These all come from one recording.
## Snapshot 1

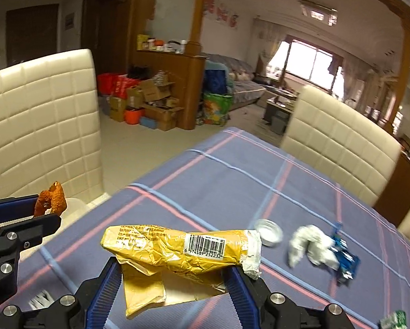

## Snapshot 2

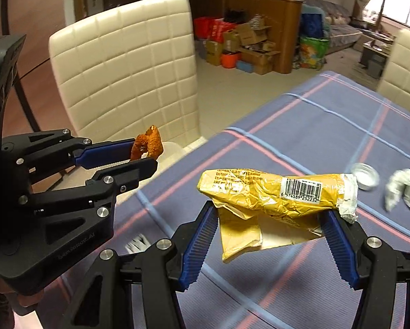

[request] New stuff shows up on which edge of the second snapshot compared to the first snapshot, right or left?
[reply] left
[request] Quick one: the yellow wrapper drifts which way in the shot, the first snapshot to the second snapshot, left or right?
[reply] right
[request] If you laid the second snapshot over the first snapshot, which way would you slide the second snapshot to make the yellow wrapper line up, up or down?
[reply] down
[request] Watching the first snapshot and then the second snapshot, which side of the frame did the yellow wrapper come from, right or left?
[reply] left
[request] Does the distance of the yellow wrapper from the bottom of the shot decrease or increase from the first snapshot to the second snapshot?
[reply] increase
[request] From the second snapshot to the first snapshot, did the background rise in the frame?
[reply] no
